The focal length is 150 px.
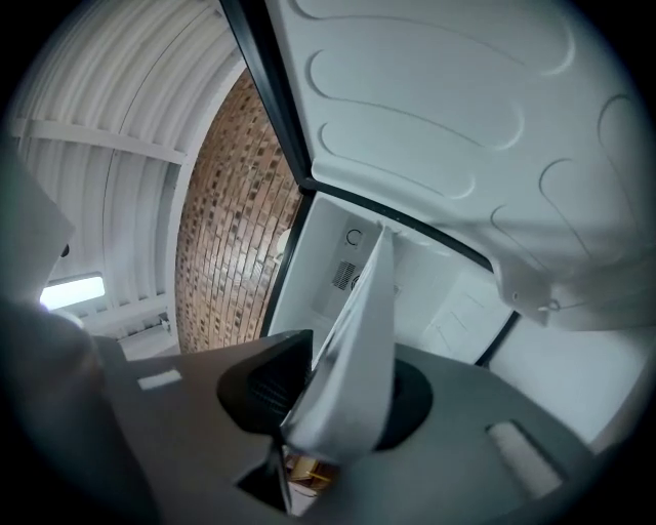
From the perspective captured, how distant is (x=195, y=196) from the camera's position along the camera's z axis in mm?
853

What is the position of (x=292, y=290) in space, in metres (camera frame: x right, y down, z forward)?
(-0.077, 0.066, 0.323)

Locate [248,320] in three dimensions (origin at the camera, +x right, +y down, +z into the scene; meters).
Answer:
(-0.471, 0.357, 0.816)

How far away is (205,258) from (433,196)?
1.188 m

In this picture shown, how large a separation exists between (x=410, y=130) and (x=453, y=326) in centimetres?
42.7

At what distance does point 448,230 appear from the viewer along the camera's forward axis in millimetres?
129

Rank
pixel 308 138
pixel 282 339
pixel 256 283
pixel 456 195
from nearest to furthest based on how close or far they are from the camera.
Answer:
pixel 282 339 < pixel 456 195 < pixel 308 138 < pixel 256 283

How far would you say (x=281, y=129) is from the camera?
0.394 ft

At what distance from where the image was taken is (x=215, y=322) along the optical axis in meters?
0.928

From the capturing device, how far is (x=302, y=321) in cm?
45.7

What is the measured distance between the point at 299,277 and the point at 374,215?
19.5 centimetres

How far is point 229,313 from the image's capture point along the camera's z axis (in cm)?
86.3

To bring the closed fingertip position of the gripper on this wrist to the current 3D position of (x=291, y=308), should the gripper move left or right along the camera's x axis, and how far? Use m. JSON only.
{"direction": "left", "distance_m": 0.083}

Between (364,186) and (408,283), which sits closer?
(364,186)

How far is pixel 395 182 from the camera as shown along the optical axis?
0.433ft

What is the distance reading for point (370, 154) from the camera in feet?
0.392

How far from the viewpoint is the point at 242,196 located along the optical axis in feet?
2.378

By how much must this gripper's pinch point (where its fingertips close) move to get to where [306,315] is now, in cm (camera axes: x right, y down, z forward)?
(-6.4, 12.9, 38.0)

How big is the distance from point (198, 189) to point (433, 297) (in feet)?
4.689

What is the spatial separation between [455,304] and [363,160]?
0.431 metres

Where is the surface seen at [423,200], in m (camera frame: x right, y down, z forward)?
(0.090, -0.057, 0.128)

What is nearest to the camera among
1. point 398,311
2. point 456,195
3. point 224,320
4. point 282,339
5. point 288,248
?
point 282,339

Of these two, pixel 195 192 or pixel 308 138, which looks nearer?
pixel 308 138

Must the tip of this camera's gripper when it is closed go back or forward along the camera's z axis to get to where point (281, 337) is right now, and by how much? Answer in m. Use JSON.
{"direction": "back", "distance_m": 0.023}

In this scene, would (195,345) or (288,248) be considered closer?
(288,248)

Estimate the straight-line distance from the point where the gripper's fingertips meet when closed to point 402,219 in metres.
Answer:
0.148

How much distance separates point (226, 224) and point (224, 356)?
941 millimetres
